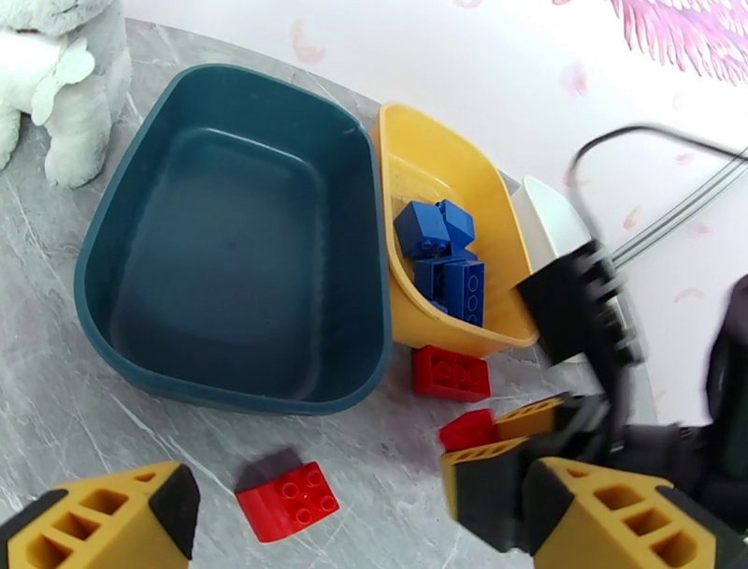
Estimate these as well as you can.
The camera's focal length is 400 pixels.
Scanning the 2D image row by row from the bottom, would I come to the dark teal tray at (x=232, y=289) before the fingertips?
No.
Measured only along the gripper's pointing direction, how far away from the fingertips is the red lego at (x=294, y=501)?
5.6 cm.
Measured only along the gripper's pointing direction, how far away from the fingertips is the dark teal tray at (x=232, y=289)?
15.9 cm.
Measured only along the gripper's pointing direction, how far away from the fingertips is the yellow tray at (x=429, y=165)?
37.3 cm.
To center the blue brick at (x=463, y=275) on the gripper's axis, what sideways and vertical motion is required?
Right 7.6 cm, down 4.0 cm.
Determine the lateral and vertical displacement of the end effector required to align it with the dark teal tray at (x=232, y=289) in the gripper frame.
Left 8.5 cm, down 2.5 cm.
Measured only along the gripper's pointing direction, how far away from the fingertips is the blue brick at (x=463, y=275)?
21.2 cm.
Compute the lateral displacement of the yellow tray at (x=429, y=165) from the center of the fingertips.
Right 7.3 cm.
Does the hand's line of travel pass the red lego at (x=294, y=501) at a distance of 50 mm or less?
No.
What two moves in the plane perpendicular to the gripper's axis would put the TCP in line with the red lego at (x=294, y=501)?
Left 3.8 cm, down 9.8 cm.
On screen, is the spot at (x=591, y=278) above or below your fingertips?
Above.
